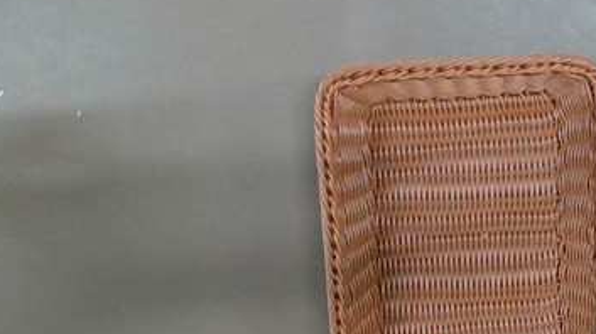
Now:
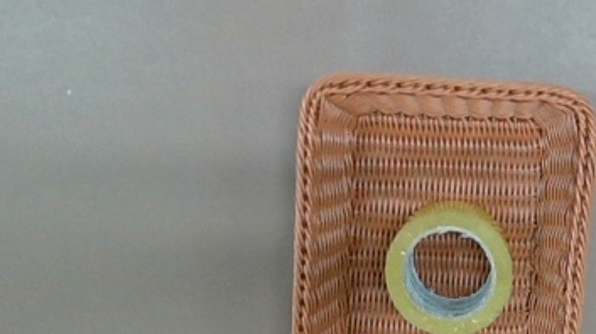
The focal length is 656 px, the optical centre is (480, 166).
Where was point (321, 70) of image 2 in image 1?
[329, 63]
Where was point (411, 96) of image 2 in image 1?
[422, 81]
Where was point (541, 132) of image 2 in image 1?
[554, 103]
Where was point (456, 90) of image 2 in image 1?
[468, 69]
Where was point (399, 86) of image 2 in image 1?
[410, 72]
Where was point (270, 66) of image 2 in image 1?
[277, 65]
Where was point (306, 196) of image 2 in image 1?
[329, 191]
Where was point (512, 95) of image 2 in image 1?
[524, 69]
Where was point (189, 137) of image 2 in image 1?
[205, 145]
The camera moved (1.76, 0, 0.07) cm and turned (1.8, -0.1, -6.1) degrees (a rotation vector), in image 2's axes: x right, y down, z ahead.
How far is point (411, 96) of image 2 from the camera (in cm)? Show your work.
Same point in image 1: (422, 81)
Lens distortion: small
Corrected for the turn = (422, 81) rotated by (-1.8, 0.1, 6.1) degrees = (432, 96)
Shift in x = 432 − 411 = 21 px
Pixels from centre = 432 − 480 = -48 px
Depth = (focal length × move right − pixels from centre × move ahead) ÷ shift = (656 × 1.76 − (-48) × 0.07) ÷ 21 = (1154.56 − (-3.36)) ÷ 21 = 1157.92 ÷ 21 = 55.1 cm
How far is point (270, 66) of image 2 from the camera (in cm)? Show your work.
Same point in image 1: (277, 65)
Lens distortion: small
Corrected for the turn = (277, 65) rotated by (-1.8, 0.1, 6.1) degrees = (290, 65)
Shift in x = 290 − 270 = 20 px
Pixels from centre = 290 − 480 = -190 px
Depth = (focal length × move right − pixels from centre × move ahead) ÷ shift = (656 × 1.76 − (-190) × 0.07) ÷ 20 = (1154.56 − (-13.3)) ÷ 20 = 1167.86 ÷ 20 = 58.4 cm
